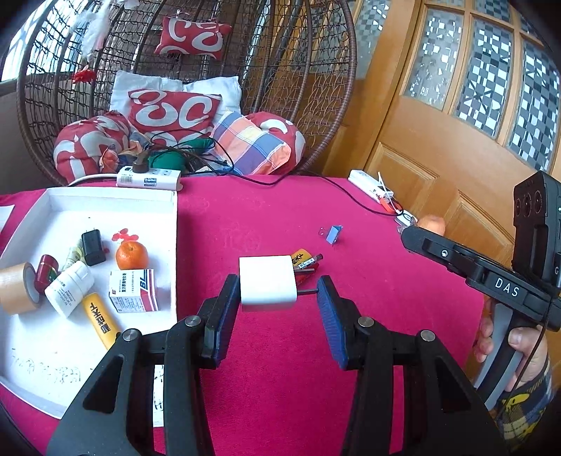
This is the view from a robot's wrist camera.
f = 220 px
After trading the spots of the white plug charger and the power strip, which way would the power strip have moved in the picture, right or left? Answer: right
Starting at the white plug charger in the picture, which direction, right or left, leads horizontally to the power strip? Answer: left
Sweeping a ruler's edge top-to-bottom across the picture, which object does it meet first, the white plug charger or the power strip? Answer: the power strip
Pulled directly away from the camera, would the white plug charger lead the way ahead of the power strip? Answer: no
